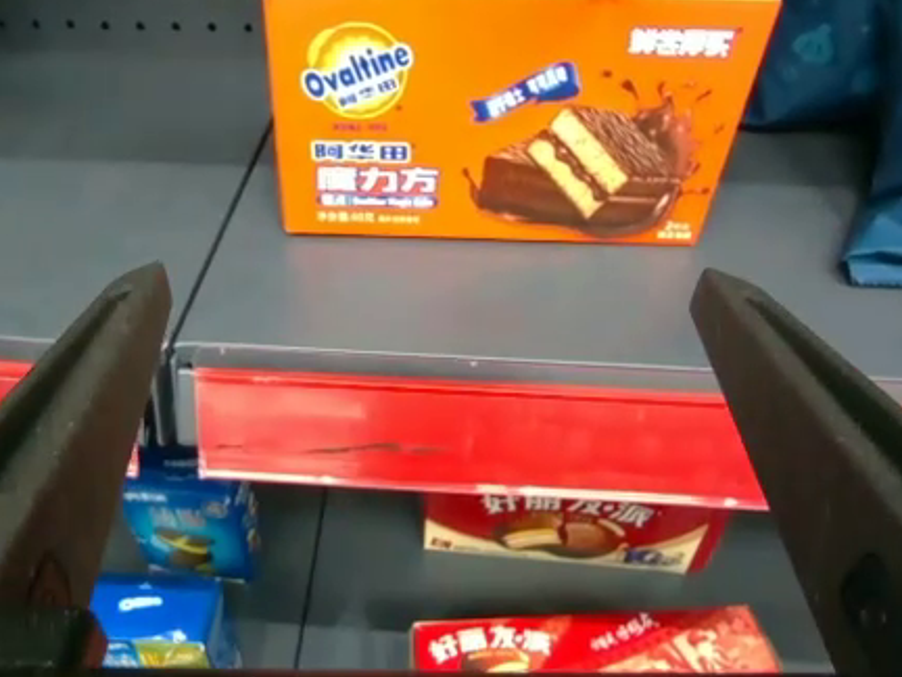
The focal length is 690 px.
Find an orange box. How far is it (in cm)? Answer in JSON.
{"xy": [508, 97], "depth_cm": 26.2}
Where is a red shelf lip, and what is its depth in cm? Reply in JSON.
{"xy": [303, 427], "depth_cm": 24.5}
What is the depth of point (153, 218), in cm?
31.0
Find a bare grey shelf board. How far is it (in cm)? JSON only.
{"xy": [387, 584], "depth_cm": 63.0}
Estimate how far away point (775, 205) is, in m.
0.331
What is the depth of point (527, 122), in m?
0.270
